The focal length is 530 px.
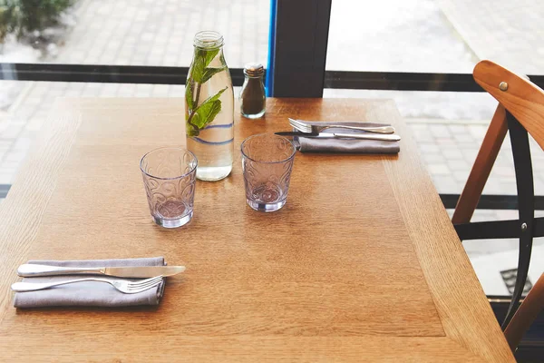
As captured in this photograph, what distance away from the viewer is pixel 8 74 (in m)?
1.72

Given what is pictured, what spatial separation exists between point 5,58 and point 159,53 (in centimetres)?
49

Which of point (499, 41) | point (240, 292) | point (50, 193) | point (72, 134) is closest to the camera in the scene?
point (240, 292)

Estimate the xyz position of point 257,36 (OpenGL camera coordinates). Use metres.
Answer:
(-0.04, 0.45, -1.65)

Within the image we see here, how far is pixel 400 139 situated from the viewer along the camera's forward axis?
1.16m

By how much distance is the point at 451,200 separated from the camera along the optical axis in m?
2.00

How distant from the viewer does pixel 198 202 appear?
965mm

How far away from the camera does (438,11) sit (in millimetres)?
1689

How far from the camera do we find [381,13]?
1658 millimetres

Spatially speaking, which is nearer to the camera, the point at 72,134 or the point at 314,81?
the point at 72,134

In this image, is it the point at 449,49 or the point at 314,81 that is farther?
the point at 449,49

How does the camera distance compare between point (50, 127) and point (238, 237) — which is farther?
point (50, 127)

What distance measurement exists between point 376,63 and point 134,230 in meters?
1.13

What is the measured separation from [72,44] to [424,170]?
1186 millimetres

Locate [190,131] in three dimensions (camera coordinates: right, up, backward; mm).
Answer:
(-148, 92, -969)

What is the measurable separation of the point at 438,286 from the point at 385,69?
1.09 m

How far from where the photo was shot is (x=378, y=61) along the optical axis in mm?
1741

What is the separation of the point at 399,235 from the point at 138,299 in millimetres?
440

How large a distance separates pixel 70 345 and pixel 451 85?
1496 mm

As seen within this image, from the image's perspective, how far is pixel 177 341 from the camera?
70cm

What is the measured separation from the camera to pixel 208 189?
100 cm

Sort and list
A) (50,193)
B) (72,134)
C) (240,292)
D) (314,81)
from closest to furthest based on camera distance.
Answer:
1. (240,292)
2. (50,193)
3. (72,134)
4. (314,81)

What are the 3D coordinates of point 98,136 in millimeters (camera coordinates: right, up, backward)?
(-376, 97, -1146)
